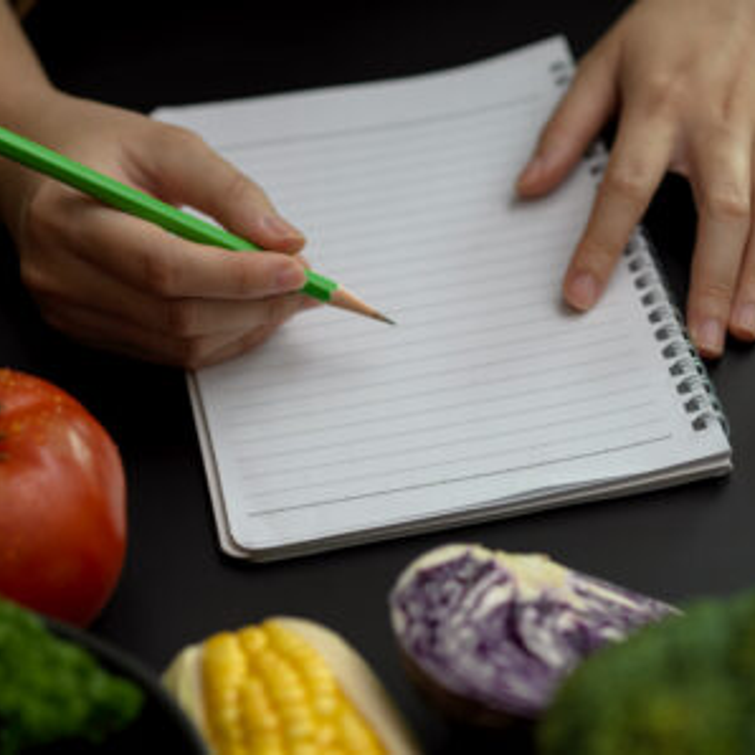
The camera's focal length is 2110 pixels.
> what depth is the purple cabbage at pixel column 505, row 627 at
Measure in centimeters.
53.6 centimeters
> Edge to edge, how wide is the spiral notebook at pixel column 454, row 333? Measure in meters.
0.151 meters
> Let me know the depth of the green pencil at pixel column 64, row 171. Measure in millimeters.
622 millimeters
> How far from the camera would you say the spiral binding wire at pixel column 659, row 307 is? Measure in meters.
0.675 meters
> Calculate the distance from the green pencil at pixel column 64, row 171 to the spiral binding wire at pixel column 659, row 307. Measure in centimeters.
19.3 centimeters
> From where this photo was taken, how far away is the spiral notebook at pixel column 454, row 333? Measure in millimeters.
672 millimeters
